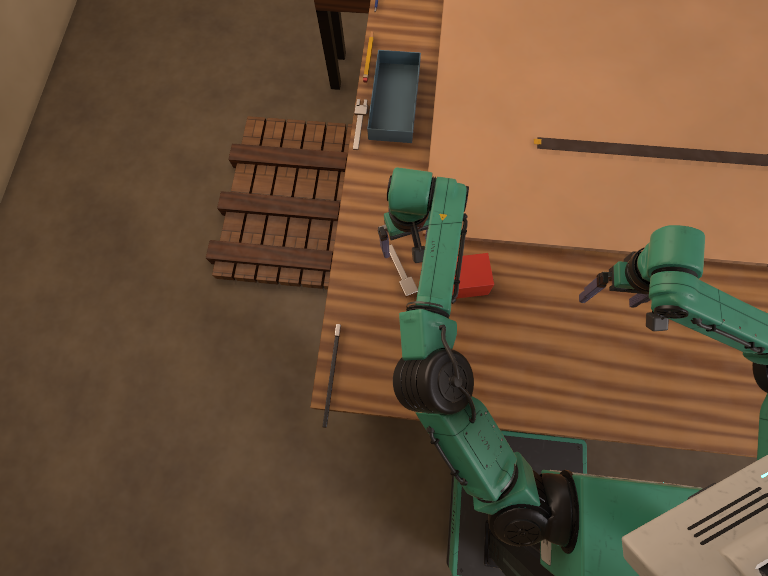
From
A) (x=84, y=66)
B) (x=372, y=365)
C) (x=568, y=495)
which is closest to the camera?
(x=568, y=495)

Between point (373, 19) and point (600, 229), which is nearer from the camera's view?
point (600, 229)

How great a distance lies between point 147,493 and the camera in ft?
5.769

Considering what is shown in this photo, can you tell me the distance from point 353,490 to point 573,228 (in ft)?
3.817

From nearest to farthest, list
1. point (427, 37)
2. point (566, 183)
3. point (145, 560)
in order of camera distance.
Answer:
1. point (566, 183)
2. point (427, 37)
3. point (145, 560)

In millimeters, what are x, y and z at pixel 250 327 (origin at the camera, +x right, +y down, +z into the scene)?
(-525, 155, 1933)

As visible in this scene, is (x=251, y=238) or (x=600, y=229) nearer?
(x=600, y=229)

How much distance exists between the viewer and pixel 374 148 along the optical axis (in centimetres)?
133.3

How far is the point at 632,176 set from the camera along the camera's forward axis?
126.7 centimetres

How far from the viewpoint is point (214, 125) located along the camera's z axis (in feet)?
7.290

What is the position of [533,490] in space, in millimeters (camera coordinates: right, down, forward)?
(217, 294, 714)

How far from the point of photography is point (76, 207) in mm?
2114

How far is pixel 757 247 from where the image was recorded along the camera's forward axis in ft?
3.935

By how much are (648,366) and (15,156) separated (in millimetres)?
2597

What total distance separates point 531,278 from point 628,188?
352 millimetres

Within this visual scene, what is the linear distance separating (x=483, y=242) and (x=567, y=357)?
1.122 feet

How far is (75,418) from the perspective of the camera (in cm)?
184.5

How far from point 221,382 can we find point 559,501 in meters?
1.449

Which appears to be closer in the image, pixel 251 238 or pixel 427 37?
pixel 427 37

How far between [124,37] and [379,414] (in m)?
2.331

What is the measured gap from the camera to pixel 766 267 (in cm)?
120.2

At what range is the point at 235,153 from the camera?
2.093 meters

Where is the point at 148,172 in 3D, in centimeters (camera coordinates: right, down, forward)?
(-103.3, -50.6, 215.7)
